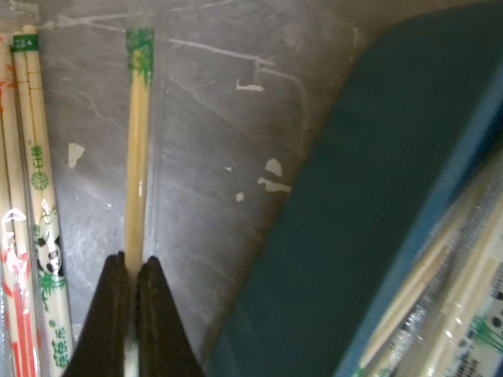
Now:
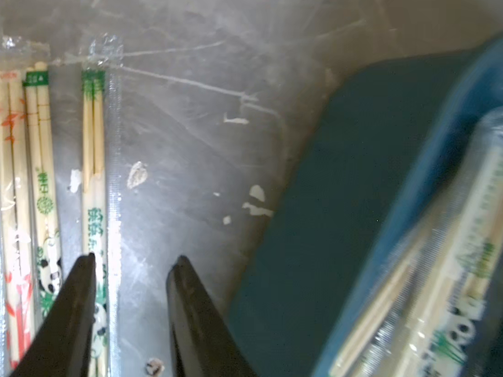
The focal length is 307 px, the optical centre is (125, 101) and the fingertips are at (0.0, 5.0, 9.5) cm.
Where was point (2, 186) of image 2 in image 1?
out of view
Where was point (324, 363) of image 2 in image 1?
[352, 353]
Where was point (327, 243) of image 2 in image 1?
[353, 219]
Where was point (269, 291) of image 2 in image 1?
[286, 272]
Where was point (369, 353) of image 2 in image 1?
[398, 339]
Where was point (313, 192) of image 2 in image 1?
[336, 164]
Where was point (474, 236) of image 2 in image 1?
out of view
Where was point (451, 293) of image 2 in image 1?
[494, 275]
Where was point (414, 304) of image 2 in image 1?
[450, 288]
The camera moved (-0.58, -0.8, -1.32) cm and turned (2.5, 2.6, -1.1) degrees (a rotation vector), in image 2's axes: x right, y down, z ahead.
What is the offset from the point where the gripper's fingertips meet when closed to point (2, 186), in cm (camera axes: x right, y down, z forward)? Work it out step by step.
Match in image 1: out of view, so can't triangulate
Depth ≈ 13.4 cm
Right of the camera ≈ -5.4 cm
Down from the camera ≈ 3.5 cm
From the fingertips = (right, down, depth) − fingertips = (-5.4, 3.5, 13.4) − (0.0, 5.0, 9.5) = (-5.4, -1.5, 3.9) cm
If I closed now, would that point be between the fingertips? no
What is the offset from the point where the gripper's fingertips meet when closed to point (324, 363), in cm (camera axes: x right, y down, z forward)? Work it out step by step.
Match in image 1: (352, 353)
Lens distortion: small
Corrected for the turn = (352, 353) rotated by (-2.5, -2.6, 1.1) degrees = (334, 372)
Disparity in x = 334 − 324 = 10 px
Pixels from centre = 334 − 125 = 209 px
Depth = (focal length × move right − pixels from centre × move ahead) ÷ disparity = (307 × (-0.58) − 209 × (-1.32)) ÷ 10 = (-178.06 − (-275.88)) ÷ 10 = 97.82 ÷ 10 = 9.8 cm
Right of the camera ≈ 6.3 cm
Down from the camera ≈ 7.9 cm
From the fingertips = (right, down, depth) − fingertips = (6.3, 7.9, 9.8) − (0.0, 5.0, 9.5) = (6.3, 2.9, 0.3) cm
If I closed now, would that point be between the fingertips? no
